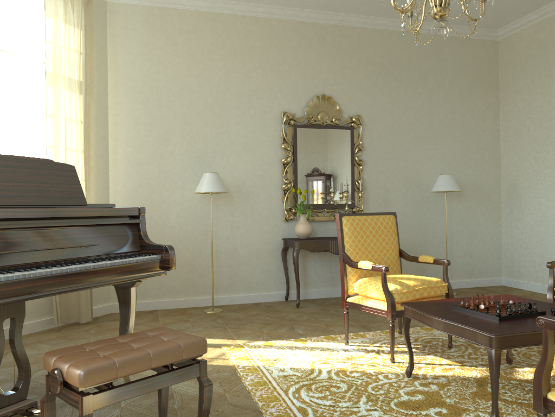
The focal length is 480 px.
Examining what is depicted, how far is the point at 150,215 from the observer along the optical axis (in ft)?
18.1

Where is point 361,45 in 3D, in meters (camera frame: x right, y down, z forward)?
(1.09, -2.12, 6.28)

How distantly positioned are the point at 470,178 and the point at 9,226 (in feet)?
19.6

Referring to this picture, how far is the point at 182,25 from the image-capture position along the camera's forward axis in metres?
5.64

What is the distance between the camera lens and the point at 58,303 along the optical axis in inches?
180

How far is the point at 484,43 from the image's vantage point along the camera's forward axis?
22.4 ft

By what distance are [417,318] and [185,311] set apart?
10.1 feet

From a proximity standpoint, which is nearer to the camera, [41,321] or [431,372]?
[431,372]

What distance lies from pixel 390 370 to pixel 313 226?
292 centimetres

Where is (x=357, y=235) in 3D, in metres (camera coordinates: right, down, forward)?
(0.66, 0.22, 3.99)

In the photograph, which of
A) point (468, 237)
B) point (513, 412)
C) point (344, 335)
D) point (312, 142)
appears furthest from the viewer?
point (468, 237)

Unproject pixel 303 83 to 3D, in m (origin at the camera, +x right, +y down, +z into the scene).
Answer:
(0.33, -1.57, 6.05)

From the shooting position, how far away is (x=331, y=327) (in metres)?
4.58

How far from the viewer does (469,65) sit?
22.1 feet

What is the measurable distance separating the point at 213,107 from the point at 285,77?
0.99 m

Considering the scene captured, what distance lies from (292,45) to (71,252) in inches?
168

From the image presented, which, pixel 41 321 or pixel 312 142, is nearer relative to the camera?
pixel 41 321

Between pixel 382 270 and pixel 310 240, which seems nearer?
pixel 382 270

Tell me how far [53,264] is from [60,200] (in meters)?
0.38

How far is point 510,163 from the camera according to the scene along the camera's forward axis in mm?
6705

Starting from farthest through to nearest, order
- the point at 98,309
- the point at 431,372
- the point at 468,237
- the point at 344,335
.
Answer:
1. the point at 468,237
2. the point at 98,309
3. the point at 344,335
4. the point at 431,372

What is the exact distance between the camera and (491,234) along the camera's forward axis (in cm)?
683

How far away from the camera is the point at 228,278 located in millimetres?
5769
